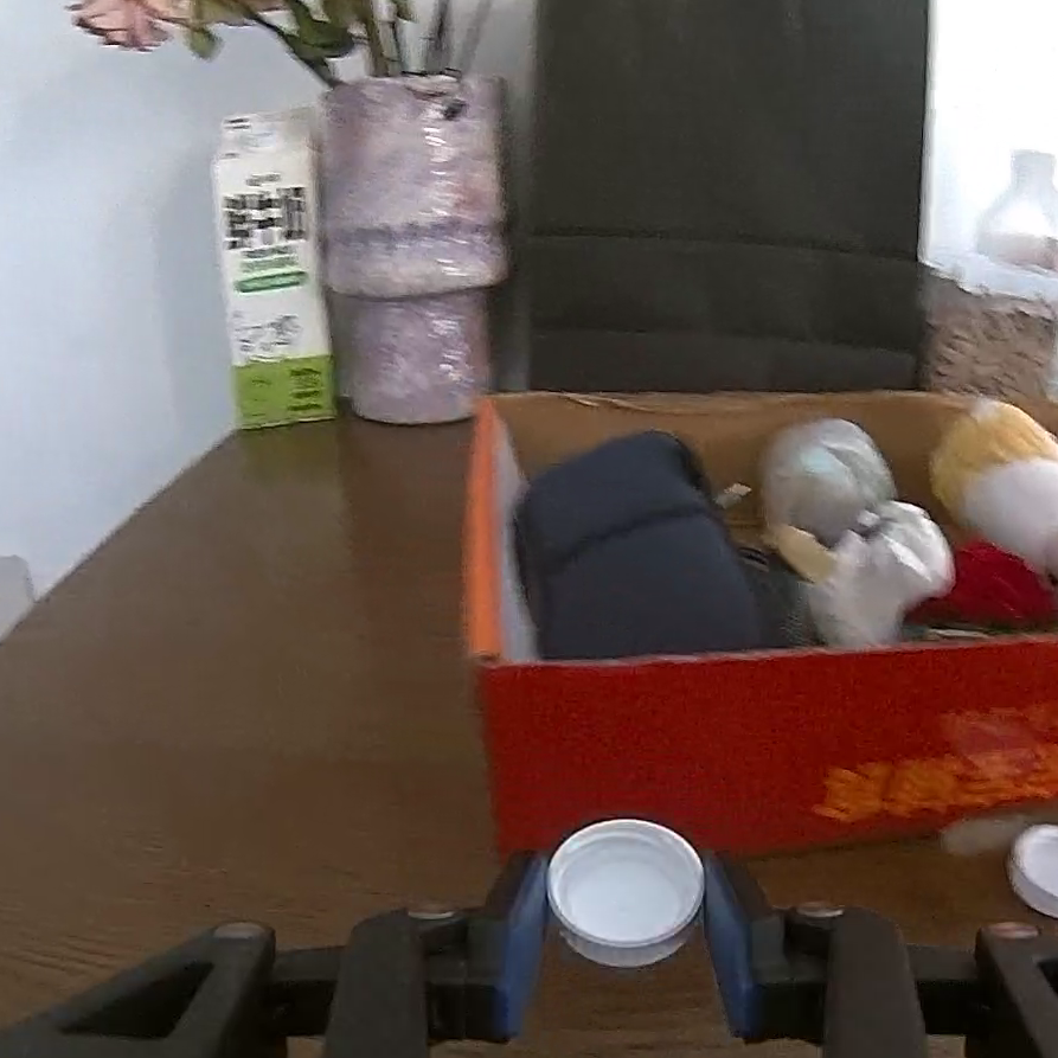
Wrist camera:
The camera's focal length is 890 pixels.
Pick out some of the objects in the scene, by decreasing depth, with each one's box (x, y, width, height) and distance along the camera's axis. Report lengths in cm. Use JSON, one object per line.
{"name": "white green carton", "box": [213, 109, 122, 319], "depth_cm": 50.1}
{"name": "crumpled plastic bag", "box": [808, 501, 146, 147], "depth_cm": 30.0}
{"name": "dark blue pouch", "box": [514, 431, 264, 229], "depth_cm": 28.5}

